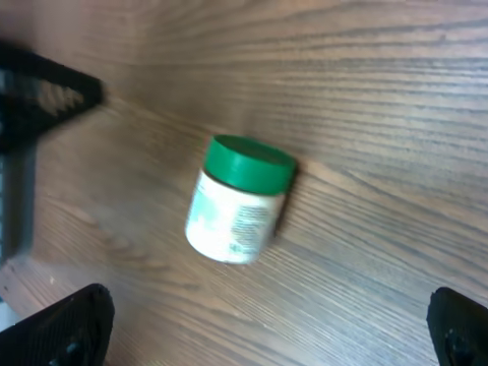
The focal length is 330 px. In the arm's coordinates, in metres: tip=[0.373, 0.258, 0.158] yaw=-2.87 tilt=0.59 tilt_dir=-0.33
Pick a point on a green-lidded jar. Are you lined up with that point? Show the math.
Green-lidded jar: at (249, 168)
Spot straight below the gripper: (385, 209)
Offset right in the image ≈ -0.080 m
Offset up in the image ≈ 0.030 m
Image right, in the arm's axes = (cos(yaw), sin(yaw)) = (cos(-2.87), sin(-2.87)) = (-0.963, -0.268)
Image up, in the arm's axes = (-sin(yaw), cos(yaw)) = (0.268, -0.963)
Move = offset right × image right + offset up × image up = -0.080 × (-0.963, -0.268) + 0.030 × (0.268, -0.963) = (0.085, -0.007) m
Goal = tip + move = (0.373, 0.258) + (0.085, -0.007) = (0.458, 0.251) m
Length of the move = √(0.085² + (-0.007)²) = 0.085 m
Lined up (within 0.02 m)? 0.085 ≥ 0.02, so no
